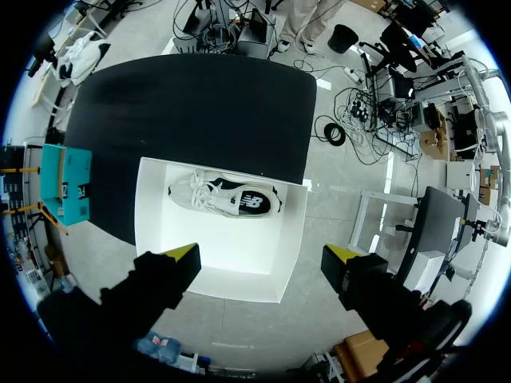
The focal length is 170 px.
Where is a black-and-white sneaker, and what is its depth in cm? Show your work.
Position in the image: (208, 191)
Endpoints: (221, 214), (228, 179)
Span in pixels = sqrt((228 - 221)^2 + (214 - 179)^2) = 36 px
Physical span ≈ 8.4 cm
Distance = focal length * physical span / span in pixels = 170 * 8.4 / 36 = 39.7 cm
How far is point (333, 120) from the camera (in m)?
1.25
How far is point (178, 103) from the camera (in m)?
0.43
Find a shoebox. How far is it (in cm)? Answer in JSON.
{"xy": [249, 254], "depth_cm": 48.2}
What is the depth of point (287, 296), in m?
1.34
